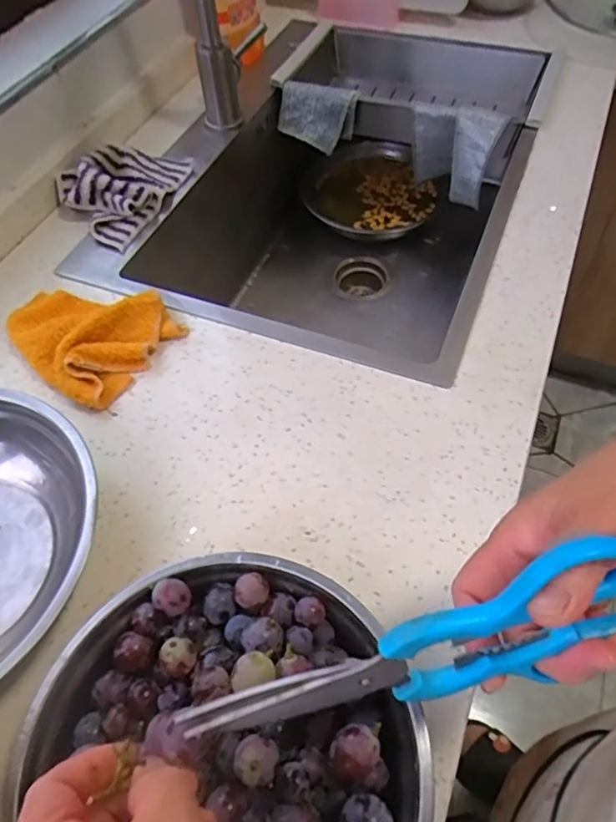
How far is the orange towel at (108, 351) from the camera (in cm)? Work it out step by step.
Edges: (50, 387), (153, 291)
Physical size ≈ 13.6 cm
Size in pixels = √((153 - 50)² + (387 - 291)²) = 141 px
Focal length ≈ 550 px
Distance = focal length × physical size / size in pixels = 550 × 13.6 / 141 = 53.0 cm
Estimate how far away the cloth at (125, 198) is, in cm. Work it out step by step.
Edges: (188, 159), (106, 247)
Physical size ≈ 14.3 cm
Size in pixels = √((188 - 106)² + (247 - 159)²) = 120 px
Distance = focal length × physical size / size in pixels = 550 × 14.3 / 120 = 65.5 cm
